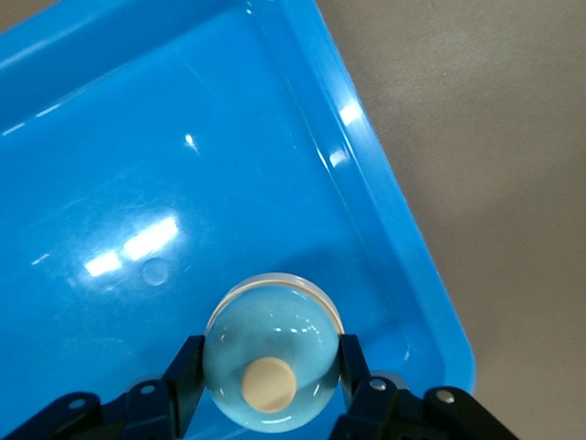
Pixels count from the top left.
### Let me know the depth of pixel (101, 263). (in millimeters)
203 millimeters.

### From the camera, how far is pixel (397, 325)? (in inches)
7.6 inches.

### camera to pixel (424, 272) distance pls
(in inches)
6.6 inches.

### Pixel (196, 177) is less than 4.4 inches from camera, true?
No.

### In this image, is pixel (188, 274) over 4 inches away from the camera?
Yes.

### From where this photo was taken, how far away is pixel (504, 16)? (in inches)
7.3 inches.

